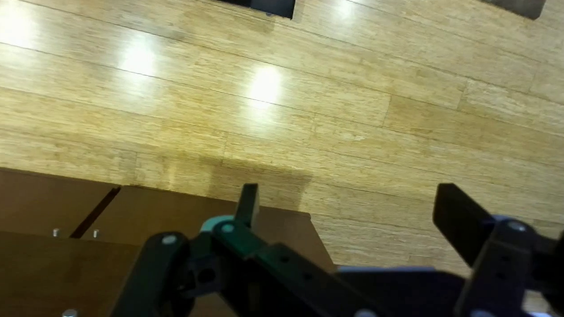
Estimate depth: the surface at (x=255, y=104). [m] Reply in plain English.
Answer:
Looks like 1.21 m.
What is the depth value of the surface at (x=224, y=175), in m? Reply in plain English.
Answer:
That's 1.27 m.
Tell me the distance between the surface at (x=153, y=203) and the surface at (x=255, y=104). [m] Reply in plain English.
Answer:
Around 0.50 m.
Which is farther from the spot the photo was taken from, the surface at (x=515, y=127) or the surface at (x=266, y=91)? Reply in plain English.
Answer:
The farther one is the surface at (x=515, y=127).
Could you tell me how far apart the surface at (x=310, y=29) and the surface at (x=515, y=127) really are, in m? Reply in plain English.
Answer:
1.00 m or so.
Say the depth of the surface at (x=310, y=29). [m] Reply in plain English.
Answer:
It's 1.16 m away.
What's the camera's distance to the surface at (x=153, y=203), in m? Reply in plain English.
Answer:
The surface at (x=153, y=203) sits about 1.11 m away.
Camera distance of the surface at (x=2, y=178), in m? Reply in plain English.
Answer:
I'd estimate 1.06 m.
